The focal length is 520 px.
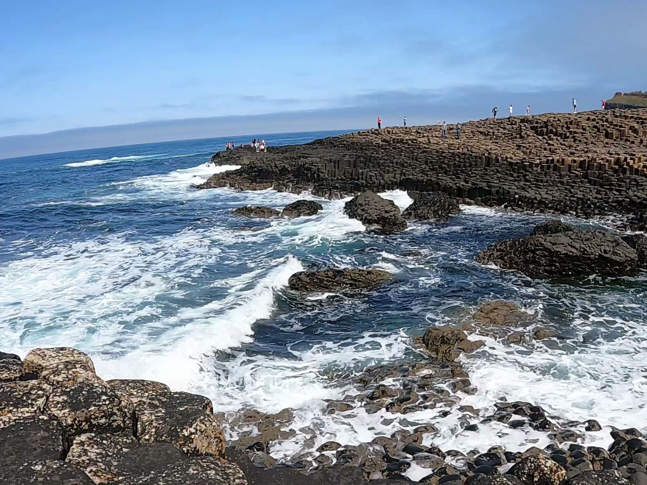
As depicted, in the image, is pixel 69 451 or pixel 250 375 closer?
pixel 69 451

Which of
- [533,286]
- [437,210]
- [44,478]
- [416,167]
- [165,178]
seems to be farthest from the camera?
[165,178]

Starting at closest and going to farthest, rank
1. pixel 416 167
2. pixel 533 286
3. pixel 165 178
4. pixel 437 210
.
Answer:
pixel 533 286 → pixel 437 210 → pixel 416 167 → pixel 165 178

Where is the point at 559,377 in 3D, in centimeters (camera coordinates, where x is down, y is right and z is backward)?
(220, 382, -838)

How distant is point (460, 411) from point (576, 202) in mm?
15784

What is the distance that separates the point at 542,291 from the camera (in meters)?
12.3

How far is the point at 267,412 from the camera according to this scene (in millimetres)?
7753

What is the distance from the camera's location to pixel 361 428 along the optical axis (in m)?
7.18

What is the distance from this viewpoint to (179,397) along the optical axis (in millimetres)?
5328

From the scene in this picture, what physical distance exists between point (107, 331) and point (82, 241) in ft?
35.5

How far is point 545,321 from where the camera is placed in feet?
34.9

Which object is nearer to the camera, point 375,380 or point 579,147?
point 375,380

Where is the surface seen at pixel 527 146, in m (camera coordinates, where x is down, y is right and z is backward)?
(-5.58, 11.89, -30.10)

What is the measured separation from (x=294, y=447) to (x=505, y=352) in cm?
447

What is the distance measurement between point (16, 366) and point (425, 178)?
71.7ft

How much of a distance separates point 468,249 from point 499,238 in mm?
1714

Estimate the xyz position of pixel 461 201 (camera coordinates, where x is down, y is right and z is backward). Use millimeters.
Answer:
(-1832, 6161, -23158)

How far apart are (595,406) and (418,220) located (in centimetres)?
1331

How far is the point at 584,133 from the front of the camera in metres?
31.6

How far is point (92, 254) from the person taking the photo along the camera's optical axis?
18.1 m

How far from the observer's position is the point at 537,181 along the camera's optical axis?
76.2 feet

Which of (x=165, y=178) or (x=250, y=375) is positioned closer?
(x=250, y=375)

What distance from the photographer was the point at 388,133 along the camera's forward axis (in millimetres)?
40871
